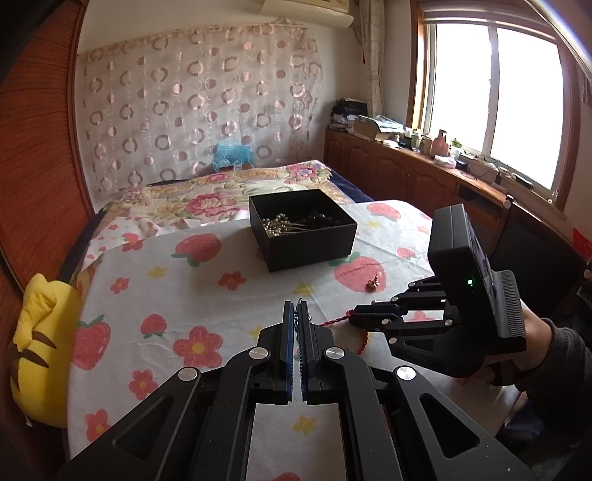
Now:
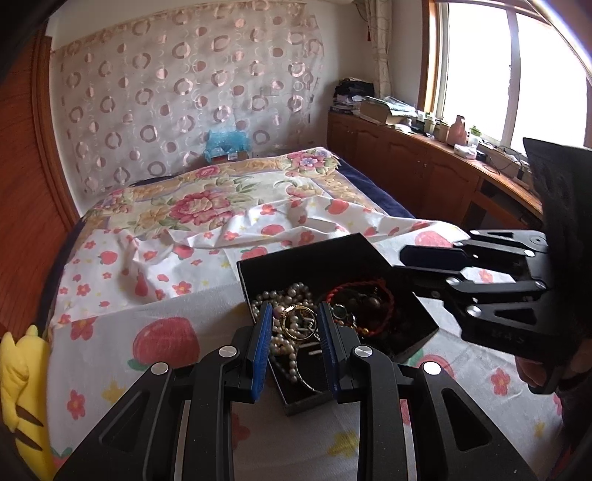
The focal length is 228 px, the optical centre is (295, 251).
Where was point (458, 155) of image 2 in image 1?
[438, 164]
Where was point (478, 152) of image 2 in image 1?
[458, 162]
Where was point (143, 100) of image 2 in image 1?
[159, 111]
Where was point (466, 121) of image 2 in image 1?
[447, 135]
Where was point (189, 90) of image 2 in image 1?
[201, 105]
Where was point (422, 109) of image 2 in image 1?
[410, 126]
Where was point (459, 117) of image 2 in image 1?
[441, 132]
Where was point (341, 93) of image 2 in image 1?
[337, 113]
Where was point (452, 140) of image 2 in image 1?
[435, 153]
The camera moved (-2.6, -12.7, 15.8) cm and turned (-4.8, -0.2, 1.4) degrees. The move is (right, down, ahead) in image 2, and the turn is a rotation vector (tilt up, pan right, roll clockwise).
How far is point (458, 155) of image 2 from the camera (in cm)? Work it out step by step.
Match in image 1: (438, 164)
Lens distortion: too large to triangulate
Estimated depth ≈ 98.6 cm
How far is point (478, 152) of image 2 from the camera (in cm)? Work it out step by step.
Match in image 1: (458, 162)
Lens distortion: too large to triangulate
Estimated depth ≈ 99.4 cm
